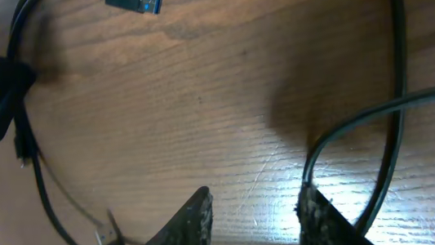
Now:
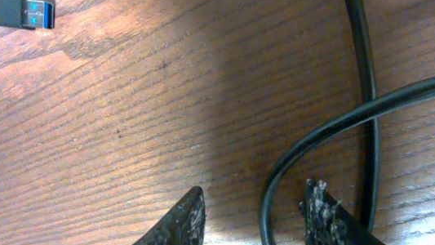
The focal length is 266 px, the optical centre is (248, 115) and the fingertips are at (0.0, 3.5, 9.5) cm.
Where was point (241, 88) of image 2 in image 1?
[302, 78]
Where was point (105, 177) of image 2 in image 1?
[184, 132]
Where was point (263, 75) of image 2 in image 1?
[320, 70]
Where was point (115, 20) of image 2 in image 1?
[209, 14]
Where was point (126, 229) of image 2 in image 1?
[195, 172]
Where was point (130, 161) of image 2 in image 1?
[206, 122]
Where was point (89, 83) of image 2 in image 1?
[181, 59]
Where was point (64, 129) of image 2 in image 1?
[156, 92]
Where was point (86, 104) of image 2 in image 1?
[176, 74]
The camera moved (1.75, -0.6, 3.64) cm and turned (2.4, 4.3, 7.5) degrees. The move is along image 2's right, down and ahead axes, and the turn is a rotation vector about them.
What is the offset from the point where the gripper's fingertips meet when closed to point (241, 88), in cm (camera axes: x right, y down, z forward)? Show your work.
In image 1: (302, 78)
Lens distortion: small
Corrected for the turn = (302, 78) rotated by (-2.4, -4.3, -7.5) degrees = (277, 84)
Disparity in x = 277 - 241 = 36 px
Pixels from centre = 277 - 248 = 29 px
Depth = (focal length × move right - pixels from centre × move ahead) / disparity = (266 × 1.75 - 29 × 3.64) / 36 = (465.5 - 105.56) / 36 = 359.94 / 36 = 10.0 cm
Right of the camera = (x - centre x) × depth / focal length = (241 - 248) × 10.0 / 266 = -0.3 cm
Down from the camera = (y - centre y) × depth / focal length = (88 - 115) × 10.0 / 266 = -1.0 cm
From the fingertips = (right, down, depth) - fingertips = (-0.3, -1.0, 10.0) - (0.0, 3.5, 9.5) = (-0.3, -4.5, 0.5) cm
Between the fingers? no
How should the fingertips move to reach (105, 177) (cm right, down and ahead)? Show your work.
In image 1: (184, 132)
Lens distortion: small
Corrected for the turn = (184, 132) rotated by (-2.4, -4.3, -7.5) degrees = (166, 153)
Disparity in x = 166 - 105 = 61 px
Pixels from centre = 166 - 248 = -82 px
Depth = (focal length × move right - pixels from centre × move ahead) / disparity = (266 × 1.75 - (-82) × 3.64) / 61 = (465.5 - (-298.48)) / 61 = 763.98 / 61 = 12.5 cm
Right of the camera = (x - centre x) × depth / focal length = (105 - 248) × 12.5 / 266 = -6.7 cm
Down from the camera = (y - centre y) × depth / focal length = (177 - 115) × 12.5 / 266 = 2.9 cm
From the fingertips = (right, down, depth) - fingertips = (-6.7, 2.9, 12.5) - (0.0, 3.5, 9.5) = (-6.7, -0.6, 3.0) cm
Between the fingers? no
